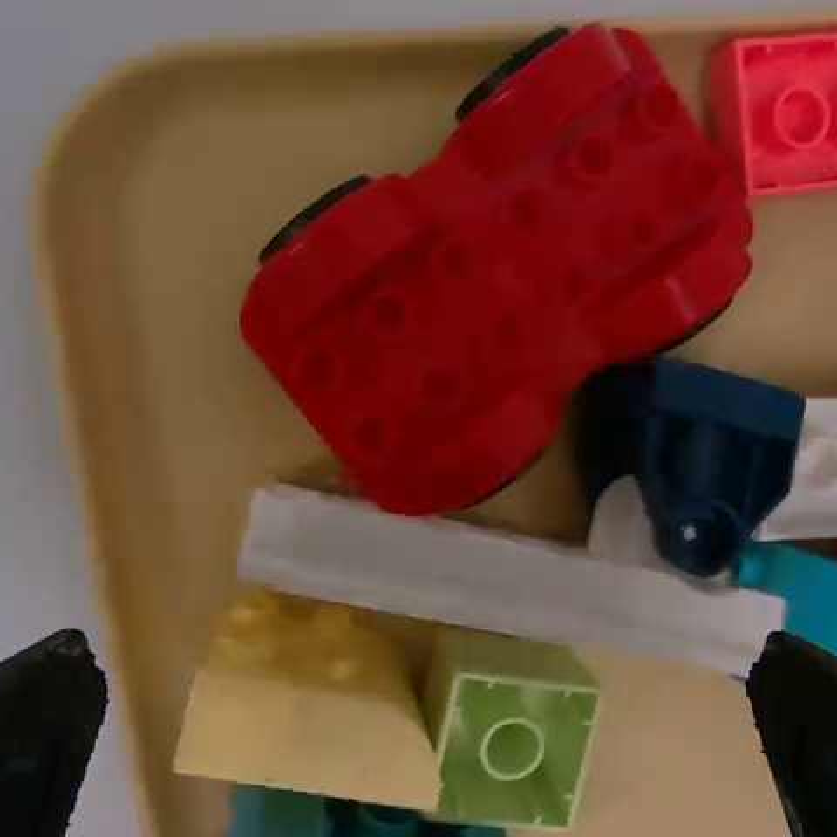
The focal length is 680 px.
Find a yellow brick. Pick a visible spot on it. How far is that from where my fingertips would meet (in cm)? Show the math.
Where the fingertips would meet: at (422, 671), depth ≈ 9.5 cm
Yellow brick: at (309, 707), depth ≈ 11.9 cm
Ahead = object depth - fingertip depth = 11.9 - 9.5 = 2.4 cm
Right of the fingertips ≈ -2.0 cm
Down from the fingertips ≈ 1.5 cm
Total distance = √(ahead² + right² + down²) = √(2.4² + (-2.0)² + 1.5²) = 3.5 cm
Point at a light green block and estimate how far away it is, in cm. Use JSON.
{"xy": [513, 729], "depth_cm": 13.7}
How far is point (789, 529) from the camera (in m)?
0.15
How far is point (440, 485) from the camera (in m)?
0.12
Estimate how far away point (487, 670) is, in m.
0.13
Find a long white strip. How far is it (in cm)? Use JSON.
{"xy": [499, 583], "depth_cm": 13.0}
